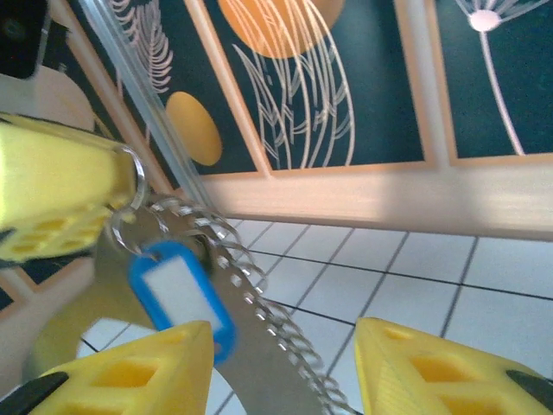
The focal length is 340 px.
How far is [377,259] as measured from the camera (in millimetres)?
526

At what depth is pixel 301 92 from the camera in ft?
1.828

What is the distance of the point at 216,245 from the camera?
12.1cm

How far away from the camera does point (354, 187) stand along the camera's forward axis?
602 mm

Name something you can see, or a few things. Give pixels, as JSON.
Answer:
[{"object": "keyring", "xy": [130, 203]}]

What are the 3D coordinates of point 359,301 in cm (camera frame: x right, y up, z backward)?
(11.5, -12.4, -46.7)

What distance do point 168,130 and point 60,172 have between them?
2.496ft

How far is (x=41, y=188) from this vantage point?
10.6 cm

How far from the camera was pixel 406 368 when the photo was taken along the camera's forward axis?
6.4cm

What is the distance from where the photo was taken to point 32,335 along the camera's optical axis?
2.111 feet

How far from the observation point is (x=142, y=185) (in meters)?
0.117

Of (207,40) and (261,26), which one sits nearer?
(261,26)

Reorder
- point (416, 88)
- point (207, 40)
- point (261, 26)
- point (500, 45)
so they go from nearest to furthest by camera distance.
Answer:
1. point (500, 45)
2. point (416, 88)
3. point (261, 26)
4. point (207, 40)

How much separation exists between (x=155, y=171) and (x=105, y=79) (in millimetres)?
224

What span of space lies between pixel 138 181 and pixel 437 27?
1.378 ft

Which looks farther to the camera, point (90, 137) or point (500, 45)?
point (500, 45)

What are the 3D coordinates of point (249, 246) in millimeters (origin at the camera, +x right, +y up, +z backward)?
(-55, -74, -704)

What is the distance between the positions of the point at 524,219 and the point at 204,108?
0.599 metres
